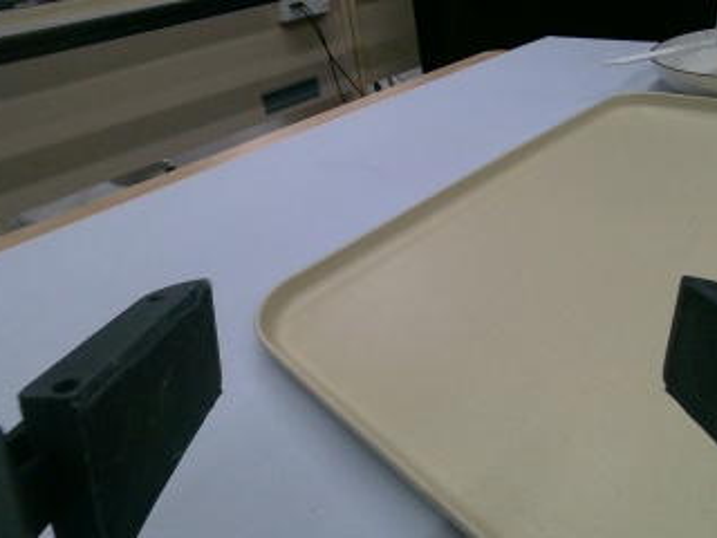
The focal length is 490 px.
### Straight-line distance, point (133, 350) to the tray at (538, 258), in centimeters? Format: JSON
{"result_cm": 21.8}

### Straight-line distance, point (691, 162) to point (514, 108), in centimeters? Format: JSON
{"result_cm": 17.9}

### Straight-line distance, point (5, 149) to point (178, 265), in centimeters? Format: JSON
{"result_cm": 111.6}

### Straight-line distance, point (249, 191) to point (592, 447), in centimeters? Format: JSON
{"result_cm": 30.6}

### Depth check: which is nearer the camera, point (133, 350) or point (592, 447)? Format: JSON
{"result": "point (133, 350)"}

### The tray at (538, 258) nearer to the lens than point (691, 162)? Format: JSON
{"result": true}

